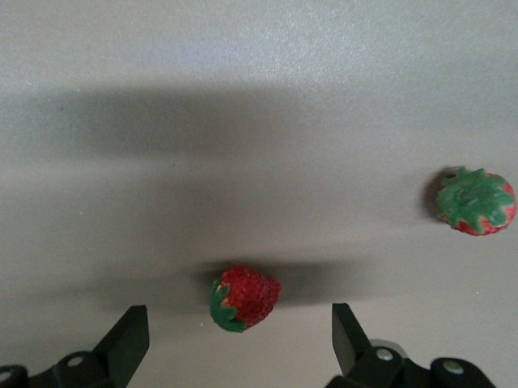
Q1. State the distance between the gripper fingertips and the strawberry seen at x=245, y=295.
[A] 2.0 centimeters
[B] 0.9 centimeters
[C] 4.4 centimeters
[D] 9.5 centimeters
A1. A

